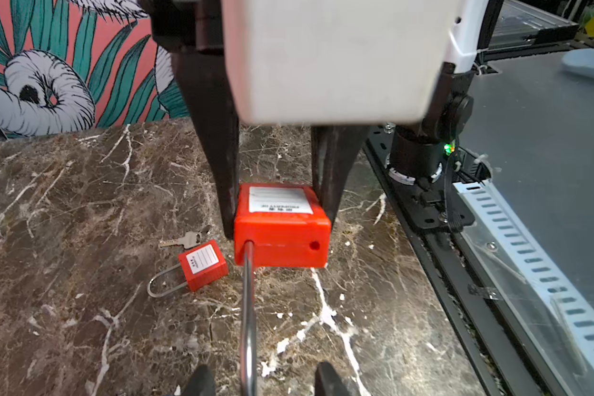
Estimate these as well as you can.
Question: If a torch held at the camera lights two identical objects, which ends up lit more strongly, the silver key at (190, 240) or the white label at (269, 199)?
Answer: the white label

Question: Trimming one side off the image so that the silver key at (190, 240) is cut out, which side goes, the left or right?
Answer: left

